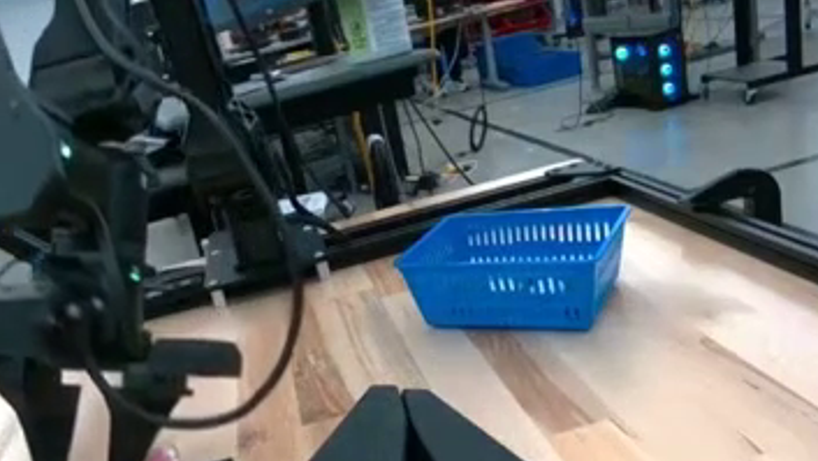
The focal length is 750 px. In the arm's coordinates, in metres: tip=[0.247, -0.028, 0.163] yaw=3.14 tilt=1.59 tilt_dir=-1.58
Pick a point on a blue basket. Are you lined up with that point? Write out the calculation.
Blue basket: at (506, 267)
Where the gripper would land if lowered vertically: below the picture
Offset right in the picture ≈ 0.082 m
Offset up in the picture ≈ 0.398 m
Picture right, in the arm's axes = (cos(yaw), sin(yaw)) = (cos(3.14), sin(3.14)) = (-1.000, 0.002)
Picture up, in the arm's axes = (-sin(yaw), cos(yaw)) = (-0.002, -1.000)
Move = offset right × picture right + offset up × picture up = 0.082 × (-1.000, 0.002) + 0.398 × (-0.002, -1.000) = (-0.083, -0.398) m
Target = tip + move = (0.247, -0.028) + (-0.083, -0.398) = (0.164, -0.426) m
Length of the move = √((-0.083)² + (-0.398)²) = 0.407 m
Lined up (within 0.02 m)? 0.407 ≥ 0.02, so no
